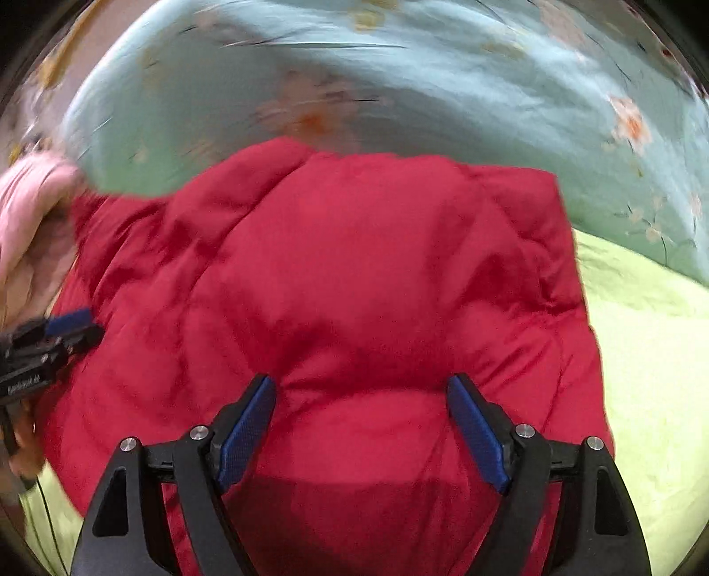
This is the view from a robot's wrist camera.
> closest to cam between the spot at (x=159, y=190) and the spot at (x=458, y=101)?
The spot at (x=458, y=101).
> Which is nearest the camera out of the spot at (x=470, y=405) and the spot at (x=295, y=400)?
The spot at (x=470, y=405).
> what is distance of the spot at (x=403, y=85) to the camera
0.153 m.
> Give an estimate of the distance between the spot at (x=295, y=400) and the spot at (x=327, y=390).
0.015 m.
